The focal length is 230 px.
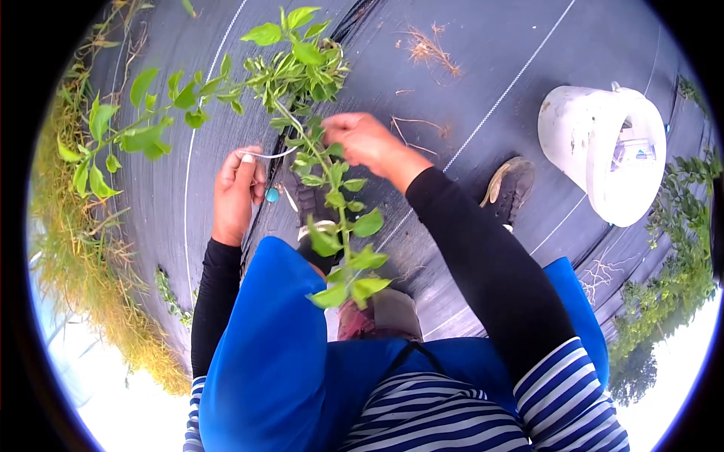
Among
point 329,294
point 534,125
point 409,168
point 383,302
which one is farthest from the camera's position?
point 383,302

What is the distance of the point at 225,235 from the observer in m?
0.257

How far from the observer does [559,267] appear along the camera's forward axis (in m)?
0.300

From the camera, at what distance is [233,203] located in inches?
10.05

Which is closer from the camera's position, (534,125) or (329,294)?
(329,294)

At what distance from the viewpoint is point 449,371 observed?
33.7 cm

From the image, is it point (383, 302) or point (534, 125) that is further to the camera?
point (383, 302)

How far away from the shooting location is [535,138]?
0.401 m

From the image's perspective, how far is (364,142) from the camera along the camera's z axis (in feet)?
0.840

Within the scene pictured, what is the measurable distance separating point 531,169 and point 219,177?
22.34 inches

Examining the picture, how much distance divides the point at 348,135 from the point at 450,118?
0.222 m

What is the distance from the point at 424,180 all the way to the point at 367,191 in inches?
9.10

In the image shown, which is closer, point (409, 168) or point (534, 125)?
point (409, 168)

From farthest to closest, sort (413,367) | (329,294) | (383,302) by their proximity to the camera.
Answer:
(383,302) → (413,367) → (329,294)

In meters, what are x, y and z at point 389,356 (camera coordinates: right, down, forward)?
(0.021, 0.219, 0.361)

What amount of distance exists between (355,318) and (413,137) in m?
0.450

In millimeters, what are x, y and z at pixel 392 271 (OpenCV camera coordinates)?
(40, 109, 617)

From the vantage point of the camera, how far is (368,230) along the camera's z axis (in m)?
0.213

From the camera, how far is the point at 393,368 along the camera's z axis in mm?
334

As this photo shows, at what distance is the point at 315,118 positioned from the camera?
0.259 metres

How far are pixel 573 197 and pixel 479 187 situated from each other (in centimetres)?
30.2

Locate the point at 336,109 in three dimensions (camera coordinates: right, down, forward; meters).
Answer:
(-0.069, -0.207, 0.355)

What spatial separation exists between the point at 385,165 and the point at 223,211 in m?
0.216
